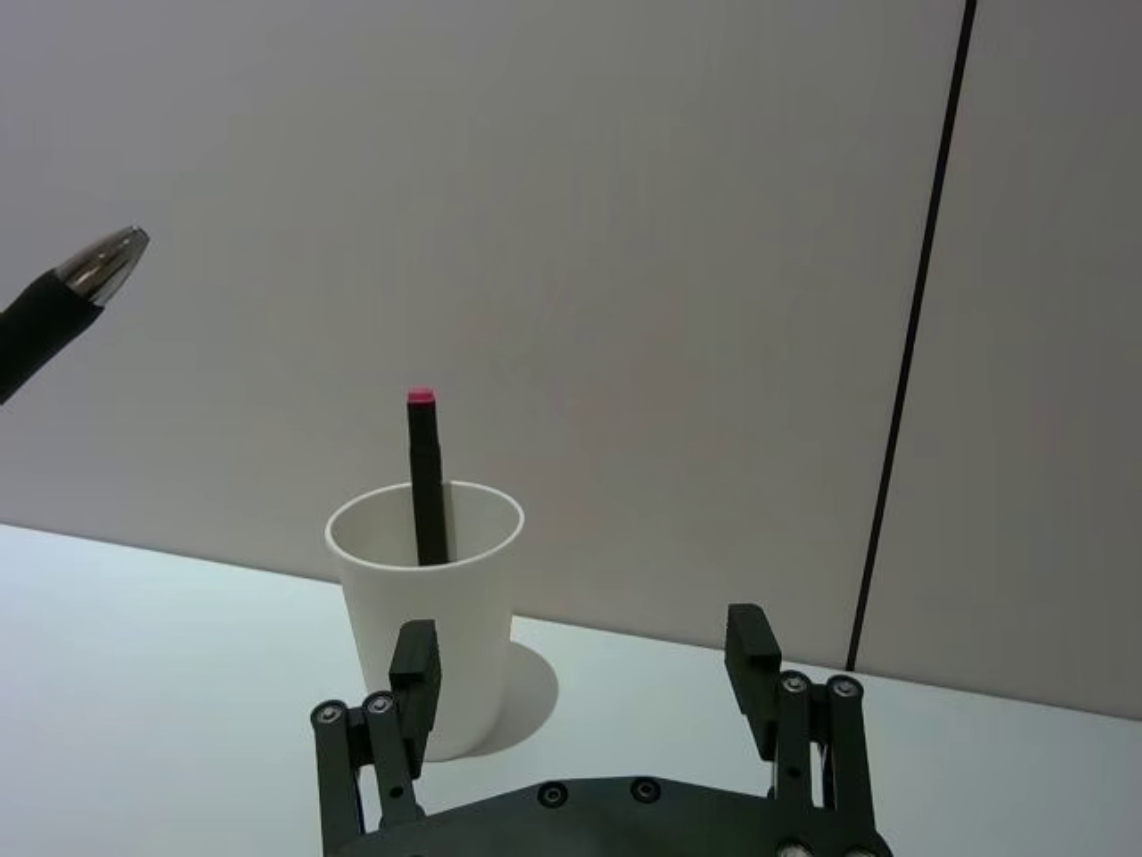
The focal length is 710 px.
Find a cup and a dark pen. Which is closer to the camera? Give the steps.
Cup: at (389, 590), depth ≈ 28.6 cm
Dark pen: at (57, 307), depth ≈ 13.1 cm
Comparison: 13.1 < 28.6
Closer to the camera: dark pen
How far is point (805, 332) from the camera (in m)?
0.340
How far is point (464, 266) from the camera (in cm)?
37.6
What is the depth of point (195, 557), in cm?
50.4
